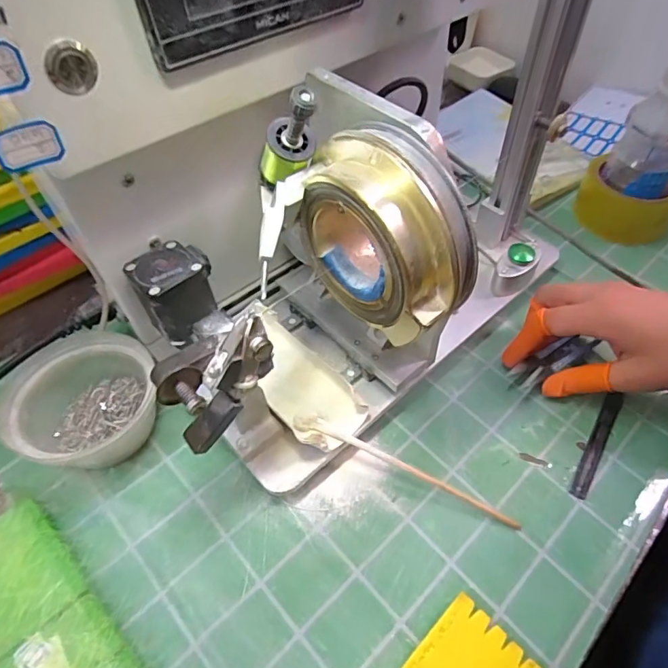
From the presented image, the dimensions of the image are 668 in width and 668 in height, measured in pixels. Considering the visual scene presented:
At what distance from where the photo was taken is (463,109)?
0.609 m

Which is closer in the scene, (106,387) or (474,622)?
(474,622)

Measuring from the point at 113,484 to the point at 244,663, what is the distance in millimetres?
152

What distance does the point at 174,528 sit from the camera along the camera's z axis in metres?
0.330

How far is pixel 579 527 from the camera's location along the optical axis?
31.2 centimetres

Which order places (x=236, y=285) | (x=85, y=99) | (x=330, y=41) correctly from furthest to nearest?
(x=236, y=285) > (x=330, y=41) > (x=85, y=99)

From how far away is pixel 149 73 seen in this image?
0.804 ft

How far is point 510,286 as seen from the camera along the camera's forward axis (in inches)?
16.48

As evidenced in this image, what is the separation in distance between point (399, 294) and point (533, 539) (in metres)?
0.196

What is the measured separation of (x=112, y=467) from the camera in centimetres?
35.8

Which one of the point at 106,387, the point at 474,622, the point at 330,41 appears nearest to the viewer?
the point at 474,622

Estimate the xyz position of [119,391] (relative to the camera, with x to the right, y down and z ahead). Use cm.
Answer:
(-16.0, 4.3, 37.3)

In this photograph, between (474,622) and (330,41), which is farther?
(330,41)

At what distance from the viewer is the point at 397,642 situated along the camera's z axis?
10.98 inches

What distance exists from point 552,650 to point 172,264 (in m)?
0.337

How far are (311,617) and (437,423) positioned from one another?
0.159 metres

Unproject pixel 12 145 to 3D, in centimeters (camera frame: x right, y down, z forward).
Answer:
(-14.3, -8.5, 22.7)

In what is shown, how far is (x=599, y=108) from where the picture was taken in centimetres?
60.0

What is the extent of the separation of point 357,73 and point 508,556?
0.348 m

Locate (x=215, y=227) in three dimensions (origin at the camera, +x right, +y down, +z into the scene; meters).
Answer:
(-0.095, -0.087, 0.397)

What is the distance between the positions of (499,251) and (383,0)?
0.791 feet

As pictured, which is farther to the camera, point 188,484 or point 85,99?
point 188,484

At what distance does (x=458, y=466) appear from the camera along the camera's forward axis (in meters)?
0.343
